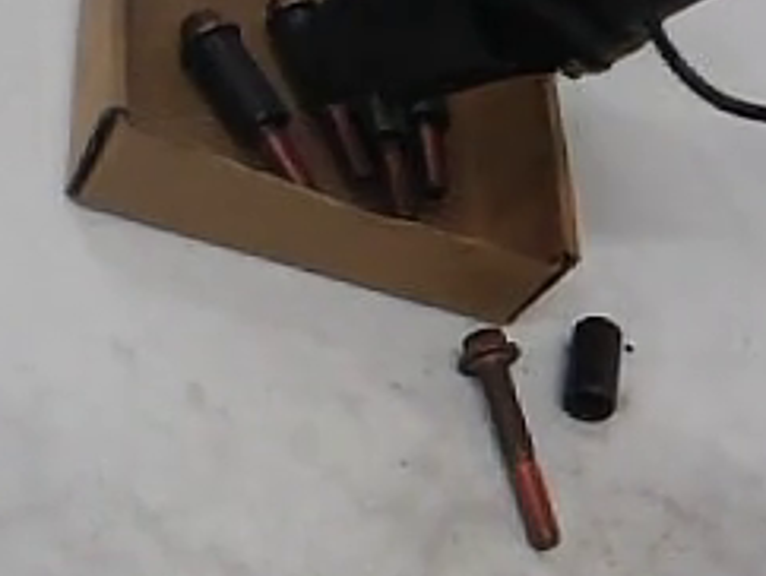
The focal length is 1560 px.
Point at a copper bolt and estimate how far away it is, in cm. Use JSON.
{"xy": [492, 356], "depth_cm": 49.3}
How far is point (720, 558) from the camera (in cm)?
52.0
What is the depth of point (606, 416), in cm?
51.9
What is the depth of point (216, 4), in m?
0.532
